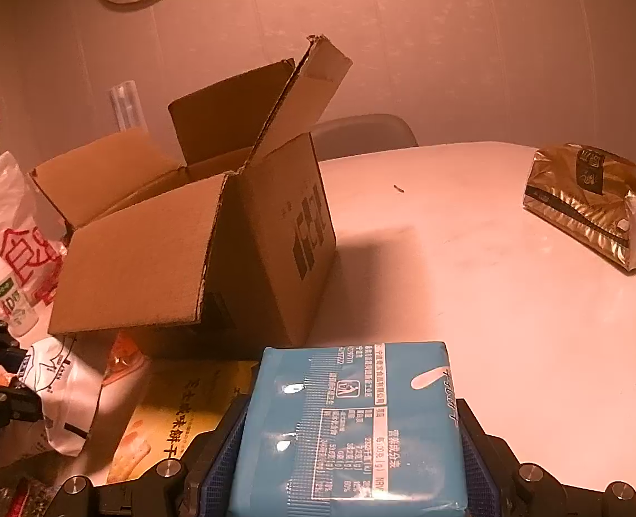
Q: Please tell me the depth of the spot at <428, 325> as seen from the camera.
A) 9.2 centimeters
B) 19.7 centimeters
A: B
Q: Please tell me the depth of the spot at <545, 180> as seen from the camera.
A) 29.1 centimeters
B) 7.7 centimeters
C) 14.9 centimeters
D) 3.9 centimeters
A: A
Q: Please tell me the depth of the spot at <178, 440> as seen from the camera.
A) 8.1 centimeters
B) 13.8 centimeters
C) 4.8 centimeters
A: B
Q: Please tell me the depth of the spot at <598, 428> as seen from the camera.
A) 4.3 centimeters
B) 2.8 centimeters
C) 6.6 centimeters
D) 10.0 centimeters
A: D
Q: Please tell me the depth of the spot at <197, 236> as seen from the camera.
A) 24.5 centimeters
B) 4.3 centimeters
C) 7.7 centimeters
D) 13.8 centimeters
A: D
